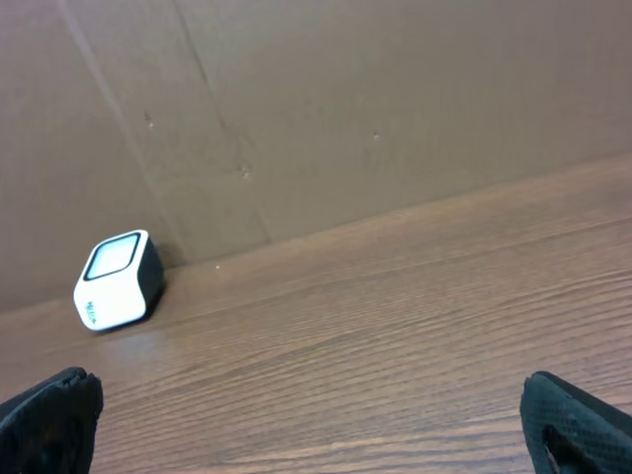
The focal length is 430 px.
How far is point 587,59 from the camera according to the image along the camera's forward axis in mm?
524

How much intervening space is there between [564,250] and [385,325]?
0.642ft

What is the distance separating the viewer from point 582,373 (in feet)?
0.963

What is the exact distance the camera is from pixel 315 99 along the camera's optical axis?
1.871 feet

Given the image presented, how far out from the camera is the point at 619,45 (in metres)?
0.514

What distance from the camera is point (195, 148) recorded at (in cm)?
61.0

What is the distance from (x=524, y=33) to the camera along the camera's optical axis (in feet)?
1.695

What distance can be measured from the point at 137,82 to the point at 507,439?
0.583 meters

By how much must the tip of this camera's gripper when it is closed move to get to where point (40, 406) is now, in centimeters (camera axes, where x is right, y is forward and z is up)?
(-5.0, -1.9, 0.4)

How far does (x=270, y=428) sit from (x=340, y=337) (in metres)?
0.109

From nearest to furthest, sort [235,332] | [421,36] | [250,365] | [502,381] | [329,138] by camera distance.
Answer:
[502,381], [250,365], [235,332], [421,36], [329,138]

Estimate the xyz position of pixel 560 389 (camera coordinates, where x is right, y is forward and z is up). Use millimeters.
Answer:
(47, 82, -29)

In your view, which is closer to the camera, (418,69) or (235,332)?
(235,332)

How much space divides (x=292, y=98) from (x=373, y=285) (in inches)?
10.83

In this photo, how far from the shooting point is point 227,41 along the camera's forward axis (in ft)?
1.793

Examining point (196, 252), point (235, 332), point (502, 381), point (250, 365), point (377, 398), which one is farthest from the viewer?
point (196, 252)

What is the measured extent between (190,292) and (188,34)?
13.50 inches

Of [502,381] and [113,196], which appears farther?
[113,196]

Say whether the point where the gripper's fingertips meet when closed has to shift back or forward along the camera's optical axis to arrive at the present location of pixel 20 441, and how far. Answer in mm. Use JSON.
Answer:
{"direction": "back", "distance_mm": 23}

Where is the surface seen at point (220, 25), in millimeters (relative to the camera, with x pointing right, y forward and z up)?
(-121, 540, 268)

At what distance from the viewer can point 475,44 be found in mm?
527

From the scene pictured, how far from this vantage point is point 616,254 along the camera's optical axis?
15.48 inches

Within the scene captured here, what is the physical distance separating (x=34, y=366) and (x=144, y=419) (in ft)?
0.841

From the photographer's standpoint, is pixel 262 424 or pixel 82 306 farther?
pixel 82 306

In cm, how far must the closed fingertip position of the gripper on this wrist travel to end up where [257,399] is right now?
30.0

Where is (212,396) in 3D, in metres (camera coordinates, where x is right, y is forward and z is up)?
(-0.094, 0.390, -0.146)

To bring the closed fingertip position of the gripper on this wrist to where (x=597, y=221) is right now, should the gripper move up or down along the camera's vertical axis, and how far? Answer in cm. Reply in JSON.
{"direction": "up", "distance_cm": 5.0}
